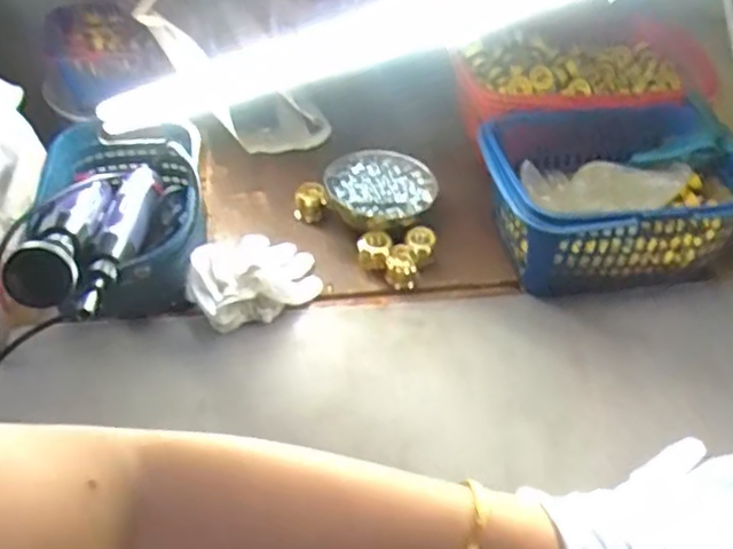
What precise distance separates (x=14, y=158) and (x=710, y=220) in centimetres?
63.0

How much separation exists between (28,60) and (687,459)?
889 millimetres

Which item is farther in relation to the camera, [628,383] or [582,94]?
[582,94]

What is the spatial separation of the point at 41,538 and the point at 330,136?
638 millimetres

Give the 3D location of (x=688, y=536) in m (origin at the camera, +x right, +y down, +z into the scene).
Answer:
(0.159, 0.129, 0.372)

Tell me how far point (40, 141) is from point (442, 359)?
0.49m

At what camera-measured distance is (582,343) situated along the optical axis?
2.159 ft

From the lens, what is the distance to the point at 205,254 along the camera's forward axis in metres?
0.68

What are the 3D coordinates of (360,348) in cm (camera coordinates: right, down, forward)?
(-0.5, 6.3, 65.8)

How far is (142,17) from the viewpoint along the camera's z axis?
703mm

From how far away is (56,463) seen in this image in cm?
30.2

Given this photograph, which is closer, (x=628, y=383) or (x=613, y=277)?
(x=628, y=383)

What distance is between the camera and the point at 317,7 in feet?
3.00

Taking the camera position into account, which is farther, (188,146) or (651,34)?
(651,34)

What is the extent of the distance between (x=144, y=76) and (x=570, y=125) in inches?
18.87

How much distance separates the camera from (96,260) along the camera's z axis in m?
0.61

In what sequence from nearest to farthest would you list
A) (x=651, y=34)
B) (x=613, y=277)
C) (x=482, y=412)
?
(x=482, y=412), (x=613, y=277), (x=651, y=34)

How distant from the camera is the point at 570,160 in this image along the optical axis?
2.649 ft

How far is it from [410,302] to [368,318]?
0.04m

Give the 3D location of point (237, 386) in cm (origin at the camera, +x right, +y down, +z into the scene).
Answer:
(-10.8, 9.4, 65.1)

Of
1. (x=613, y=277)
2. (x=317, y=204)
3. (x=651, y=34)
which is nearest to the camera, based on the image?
(x=613, y=277)

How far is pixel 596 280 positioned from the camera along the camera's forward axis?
70.1cm

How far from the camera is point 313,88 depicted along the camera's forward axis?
0.79 metres
